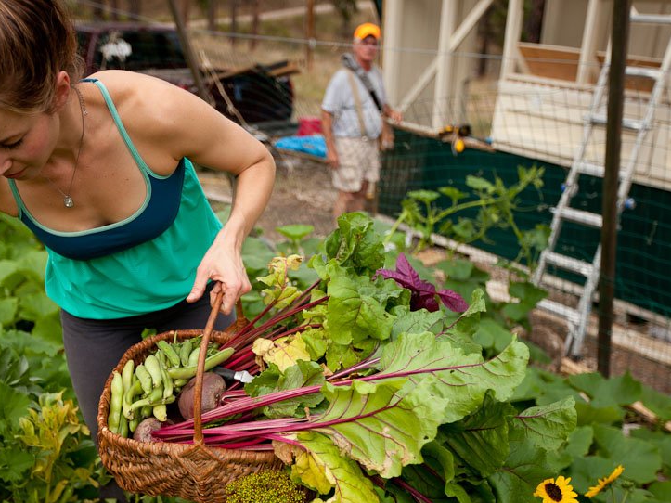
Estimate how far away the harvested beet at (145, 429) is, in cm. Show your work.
Opposite edges: (133, 438), (161, 423)
Real size ≈ 6.5 cm
Apparent size = √((161 − 133)² + (438 − 423)²) = 32 px
Focal length ≈ 750 px
Distance from the camera = focal length × real size ÷ apparent size = 750 × 6.5 ÷ 32 = 152.3 cm
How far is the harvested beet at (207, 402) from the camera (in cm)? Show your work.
Opposite edges: (177, 404), (225, 384)
Real size ≈ 10.9 cm
Apparent size = √((225 − 177)² + (404 − 384)²) = 52 px
Distance from the camera = focal length × real size ÷ apparent size = 750 × 10.9 ÷ 52 = 157.2 cm
